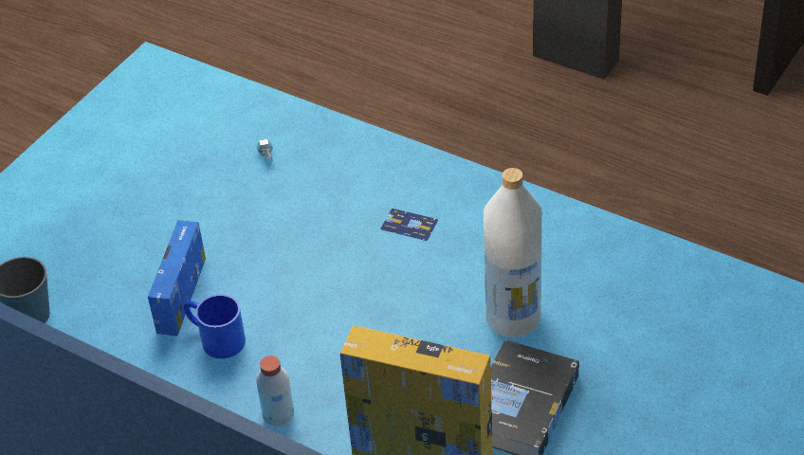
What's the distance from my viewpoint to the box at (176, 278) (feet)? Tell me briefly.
About 8.5 ft from the camera.
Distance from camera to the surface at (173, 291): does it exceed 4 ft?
yes
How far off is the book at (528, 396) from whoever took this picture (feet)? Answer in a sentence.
Its depth is about 8.0 ft.
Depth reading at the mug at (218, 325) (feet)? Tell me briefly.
8.6 ft or so.
